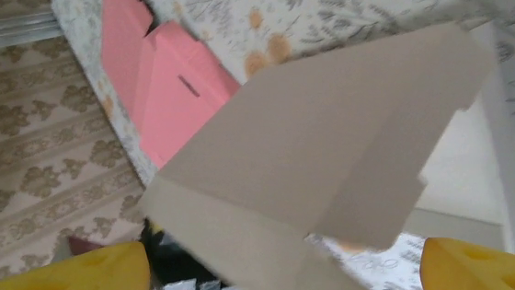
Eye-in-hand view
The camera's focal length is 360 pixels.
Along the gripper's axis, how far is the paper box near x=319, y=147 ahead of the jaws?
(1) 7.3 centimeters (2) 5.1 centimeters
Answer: 1
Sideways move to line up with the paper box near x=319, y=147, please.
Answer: Right: 1.7 centimeters
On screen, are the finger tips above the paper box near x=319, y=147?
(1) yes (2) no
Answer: 2
